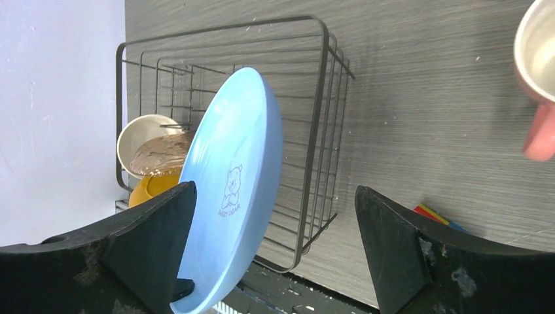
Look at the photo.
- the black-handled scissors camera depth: can't see any black-handled scissors
- the pink handle depth (from camera): 18 cm
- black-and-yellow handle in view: false
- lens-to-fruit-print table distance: not visible
